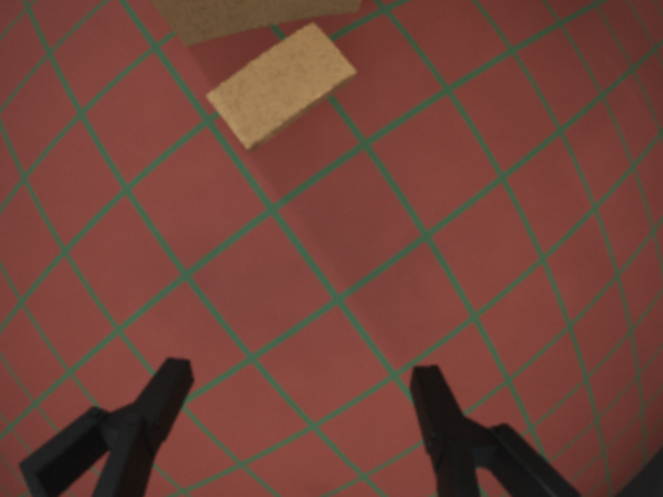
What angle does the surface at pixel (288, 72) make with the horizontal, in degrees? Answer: 0
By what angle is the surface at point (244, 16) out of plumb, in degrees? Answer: 0
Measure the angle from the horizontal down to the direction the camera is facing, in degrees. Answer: 81
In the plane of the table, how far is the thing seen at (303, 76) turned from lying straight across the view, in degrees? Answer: 37
